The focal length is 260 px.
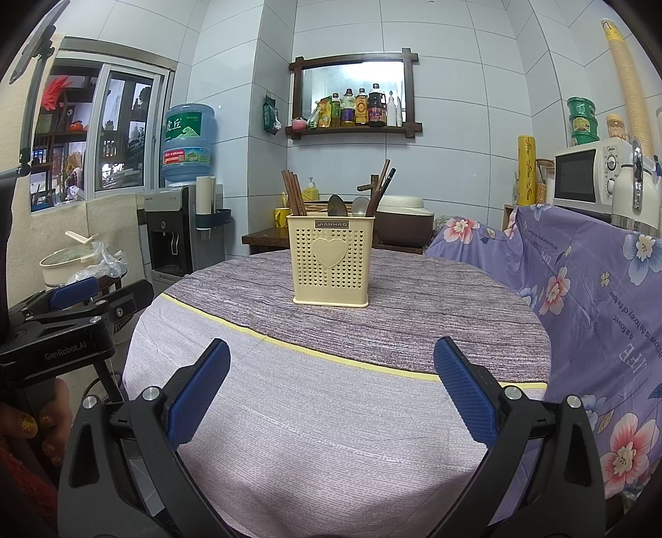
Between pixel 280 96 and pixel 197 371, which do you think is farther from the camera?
pixel 280 96

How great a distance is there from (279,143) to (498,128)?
49.54 inches

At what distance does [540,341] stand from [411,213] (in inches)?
25.53

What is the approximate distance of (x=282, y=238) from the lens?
3.521 feet

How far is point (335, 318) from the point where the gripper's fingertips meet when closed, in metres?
0.272

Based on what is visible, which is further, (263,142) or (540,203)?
(263,142)

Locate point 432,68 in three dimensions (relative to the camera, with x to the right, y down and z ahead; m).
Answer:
(0.568, -1.125, 1.030)

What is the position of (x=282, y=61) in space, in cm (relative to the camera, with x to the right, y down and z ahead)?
(-29.8, -123.6, 114.3)

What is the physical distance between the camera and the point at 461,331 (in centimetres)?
34.3

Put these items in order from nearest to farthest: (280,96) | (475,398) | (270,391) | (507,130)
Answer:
(475,398) → (270,391) → (507,130) → (280,96)

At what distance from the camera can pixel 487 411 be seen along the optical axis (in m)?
0.060

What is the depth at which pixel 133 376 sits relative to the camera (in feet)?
0.718

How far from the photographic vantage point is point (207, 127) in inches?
38.64

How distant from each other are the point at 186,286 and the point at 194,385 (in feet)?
1.682

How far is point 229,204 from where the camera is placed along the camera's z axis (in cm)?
117.6

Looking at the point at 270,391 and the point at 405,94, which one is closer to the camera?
the point at 270,391

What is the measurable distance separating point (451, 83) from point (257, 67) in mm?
1046

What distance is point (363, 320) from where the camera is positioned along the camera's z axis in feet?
1.275

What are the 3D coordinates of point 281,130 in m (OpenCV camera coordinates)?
(-0.293, -0.805, 1.324)

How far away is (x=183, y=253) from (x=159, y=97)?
921mm

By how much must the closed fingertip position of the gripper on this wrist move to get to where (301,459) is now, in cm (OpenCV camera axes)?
(-2.6, 11.6, 3.0)

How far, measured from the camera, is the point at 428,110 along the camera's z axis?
3.687 feet

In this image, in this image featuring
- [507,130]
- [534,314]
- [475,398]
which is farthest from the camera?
[507,130]

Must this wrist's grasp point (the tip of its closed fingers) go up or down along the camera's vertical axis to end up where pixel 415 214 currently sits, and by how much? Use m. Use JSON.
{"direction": "up", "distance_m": 0.224}

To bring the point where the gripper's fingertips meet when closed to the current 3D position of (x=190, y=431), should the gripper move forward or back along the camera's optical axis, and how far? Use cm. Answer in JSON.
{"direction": "back", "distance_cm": 6.7}

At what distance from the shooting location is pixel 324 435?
185mm

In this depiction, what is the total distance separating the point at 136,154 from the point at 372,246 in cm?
132.9
